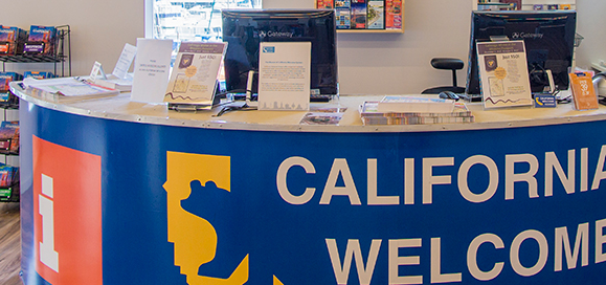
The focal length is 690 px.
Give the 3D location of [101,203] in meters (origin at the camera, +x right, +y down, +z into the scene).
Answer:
(-0.74, 0.23, 2.80)

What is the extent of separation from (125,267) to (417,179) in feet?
3.81

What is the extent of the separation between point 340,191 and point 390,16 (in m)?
2.66

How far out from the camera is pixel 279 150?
235 centimetres

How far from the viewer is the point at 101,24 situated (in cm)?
517

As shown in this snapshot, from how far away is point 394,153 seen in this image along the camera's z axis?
2264 millimetres

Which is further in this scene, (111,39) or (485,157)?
(111,39)

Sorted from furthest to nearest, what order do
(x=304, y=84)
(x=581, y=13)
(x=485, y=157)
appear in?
(x=581, y=13) → (x=304, y=84) → (x=485, y=157)

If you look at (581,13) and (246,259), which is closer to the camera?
(246,259)

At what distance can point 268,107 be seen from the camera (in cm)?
273

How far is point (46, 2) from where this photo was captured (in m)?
5.24

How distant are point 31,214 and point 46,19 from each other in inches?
88.8

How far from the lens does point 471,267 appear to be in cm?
230

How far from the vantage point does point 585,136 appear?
231cm

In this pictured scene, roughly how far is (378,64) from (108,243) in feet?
8.55

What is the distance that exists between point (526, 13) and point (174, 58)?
1.53 m

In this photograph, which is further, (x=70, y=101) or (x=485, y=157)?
(x=70, y=101)

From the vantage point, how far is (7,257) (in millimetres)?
4129

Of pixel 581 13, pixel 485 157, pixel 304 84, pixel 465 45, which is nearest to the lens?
pixel 485 157

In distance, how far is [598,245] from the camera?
236 centimetres

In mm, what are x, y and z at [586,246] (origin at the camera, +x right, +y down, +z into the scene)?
(1009, 375, 2352)

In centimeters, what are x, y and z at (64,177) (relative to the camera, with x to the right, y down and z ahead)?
(-94, 14, 301)

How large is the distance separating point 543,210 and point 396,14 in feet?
8.69
